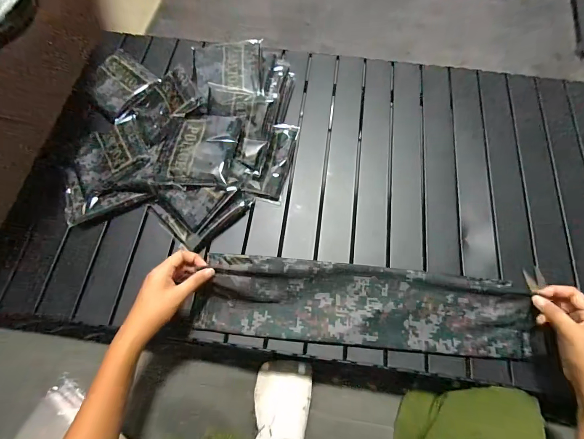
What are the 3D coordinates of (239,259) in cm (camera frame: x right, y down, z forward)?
(-8.3, 6.4, 48.5)

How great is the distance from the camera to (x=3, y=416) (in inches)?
20.69

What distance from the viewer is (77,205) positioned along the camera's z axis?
503 millimetres

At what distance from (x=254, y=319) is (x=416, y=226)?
30.7cm

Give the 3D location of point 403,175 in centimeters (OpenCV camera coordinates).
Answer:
(20.1, -7.9, 55.4)

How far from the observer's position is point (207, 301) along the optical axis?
46.0 cm

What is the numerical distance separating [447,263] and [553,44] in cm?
142.1

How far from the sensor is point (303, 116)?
1.967 ft

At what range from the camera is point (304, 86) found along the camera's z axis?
2.042 ft

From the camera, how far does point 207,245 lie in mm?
498

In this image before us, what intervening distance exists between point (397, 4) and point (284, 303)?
54.05 inches

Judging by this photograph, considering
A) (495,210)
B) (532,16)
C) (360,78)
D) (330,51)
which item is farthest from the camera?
(532,16)

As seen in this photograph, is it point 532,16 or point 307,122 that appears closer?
point 307,122

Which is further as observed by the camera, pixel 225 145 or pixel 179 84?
pixel 179 84

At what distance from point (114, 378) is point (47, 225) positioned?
1.351 ft

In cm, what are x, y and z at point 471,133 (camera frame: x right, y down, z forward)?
(34.0, -16.3, 58.4)

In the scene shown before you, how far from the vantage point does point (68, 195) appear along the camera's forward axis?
50.7 cm

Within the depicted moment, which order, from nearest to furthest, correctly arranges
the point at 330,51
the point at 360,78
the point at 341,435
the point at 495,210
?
1. the point at 341,435
2. the point at 495,210
3. the point at 360,78
4. the point at 330,51

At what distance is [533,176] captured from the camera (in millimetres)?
554

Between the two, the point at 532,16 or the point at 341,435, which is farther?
the point at 532,16

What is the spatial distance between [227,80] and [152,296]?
38.0 cm

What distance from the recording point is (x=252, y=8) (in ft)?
4.170

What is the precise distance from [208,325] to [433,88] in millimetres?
610
